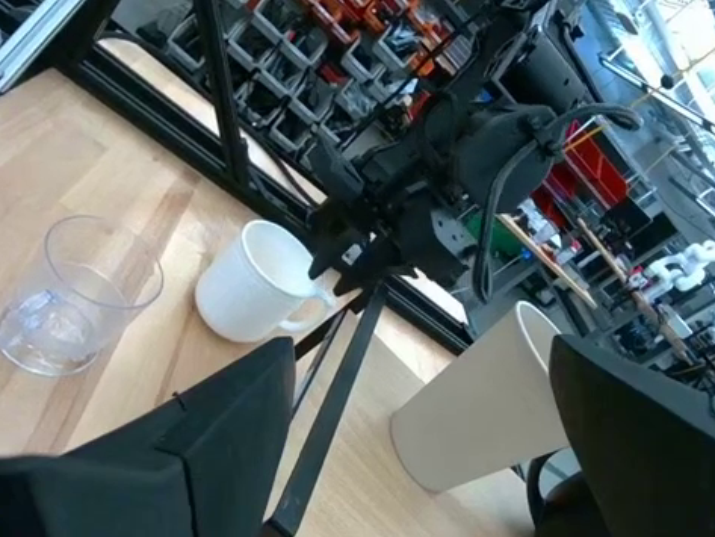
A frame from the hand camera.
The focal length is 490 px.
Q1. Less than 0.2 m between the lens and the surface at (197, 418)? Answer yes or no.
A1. Yes

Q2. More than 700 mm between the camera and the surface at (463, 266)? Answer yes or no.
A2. No

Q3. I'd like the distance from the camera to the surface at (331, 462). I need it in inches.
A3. That's 9.4 in.

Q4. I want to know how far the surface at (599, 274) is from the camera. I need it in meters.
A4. 3.632 m from the camera.

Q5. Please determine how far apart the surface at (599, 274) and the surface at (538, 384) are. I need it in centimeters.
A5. Around 382.2 cm, point to point.

